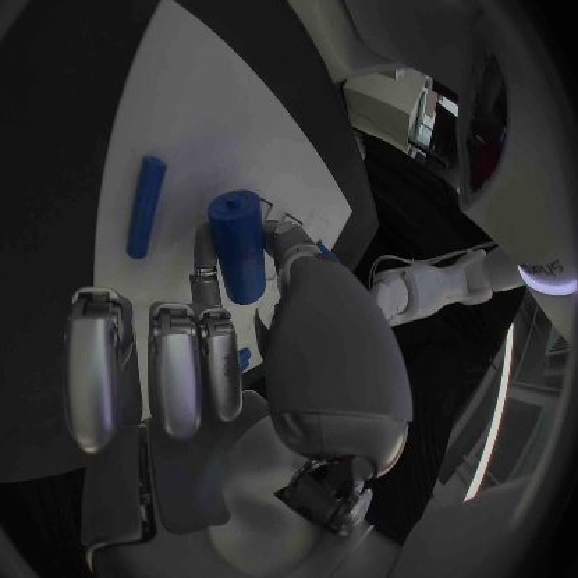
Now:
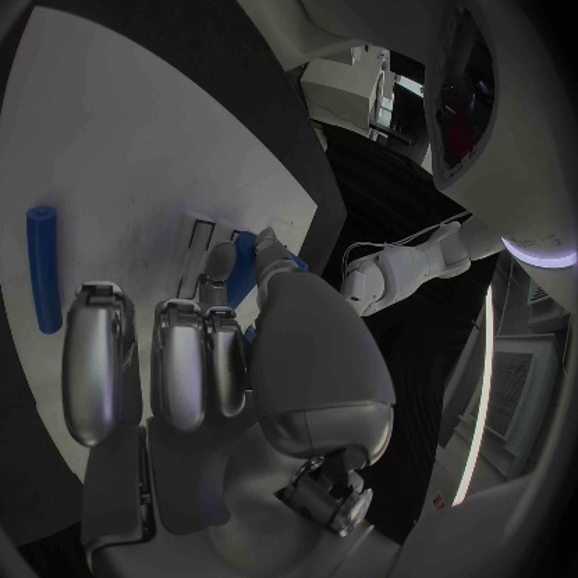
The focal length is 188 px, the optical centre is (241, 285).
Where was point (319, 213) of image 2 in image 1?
[353, 218]
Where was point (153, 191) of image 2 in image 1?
[231, 166]
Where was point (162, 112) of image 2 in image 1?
[245, 107]
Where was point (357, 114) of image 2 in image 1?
[397, 129]
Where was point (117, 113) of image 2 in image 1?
[215, 101]
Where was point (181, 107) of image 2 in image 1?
[258, 107]
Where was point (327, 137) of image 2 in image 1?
[366, 146]
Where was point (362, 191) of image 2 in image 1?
[396, 207]
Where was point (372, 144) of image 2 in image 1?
[410, 161]
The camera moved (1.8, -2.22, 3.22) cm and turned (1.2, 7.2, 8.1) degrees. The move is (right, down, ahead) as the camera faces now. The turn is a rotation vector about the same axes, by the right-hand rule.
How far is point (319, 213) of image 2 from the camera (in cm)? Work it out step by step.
Match in image 1: (353, 218)
Lens distortion: too large to triangulate
Depth by eye ≈ 36.3 cm
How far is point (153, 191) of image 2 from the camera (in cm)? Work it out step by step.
Match in image 1: (231, 166)
Lens distortion: too large to triangulate
Depth by eye ≈ 10.0 cm
